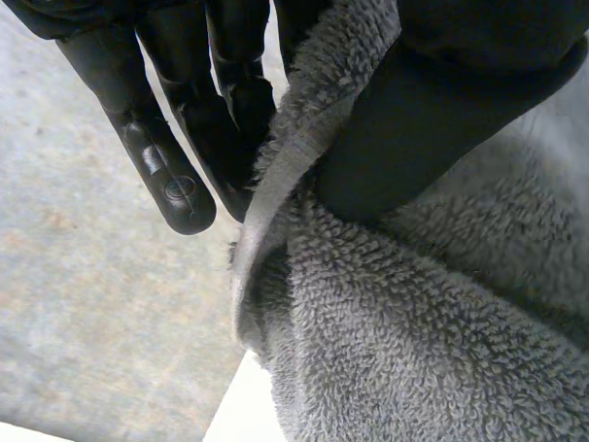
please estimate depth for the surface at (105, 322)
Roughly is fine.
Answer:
0.65 metres
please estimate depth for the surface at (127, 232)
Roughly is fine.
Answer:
0.66 metres
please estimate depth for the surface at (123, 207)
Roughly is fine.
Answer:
0.65 metres
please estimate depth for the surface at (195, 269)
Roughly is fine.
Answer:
0.70 metres
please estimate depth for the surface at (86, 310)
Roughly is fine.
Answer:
0.64 metres
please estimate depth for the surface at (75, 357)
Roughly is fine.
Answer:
0.64 metres
